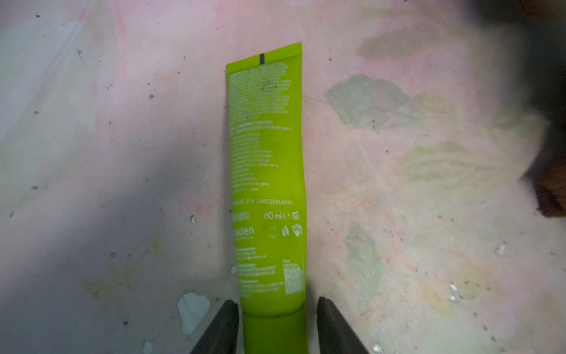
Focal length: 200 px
<question>Determine the distance from the spot at <253, 30> to the spot at <372, 226>. Use cm. No need to be exact. Answer in a sentence.</question>
<answer>The vector from the spot at <253, 30> to the spot at <372, 226> has a length of 13 cm.</answer>
<question>5 cm — is the spot at <121, 40> closer than that to the camera? (Y/N)</question>
<answer>N</answer>
<question>The spot at <129, 208> is how far from the camera? Use cm. No need to be exact. Answer in a sentence.</question>
<answer>The depth of the spot at <129, 208> is 12 cm.</answer>
<question>Say the depth of the spot at <372, 226>. Use cm. No need to be exact. Answer in a sentence.</question>
<answer>In camera coordinates, the spot at <372, 226> has a depth of 10 cm.</answer>
<question>Estimate depth: the spot at <344, 93>. Use cm. No need to be exact. Answer in a sentence.</question>
<answer>The depth of the spot at <344, 93> is 11 cm.</answer>
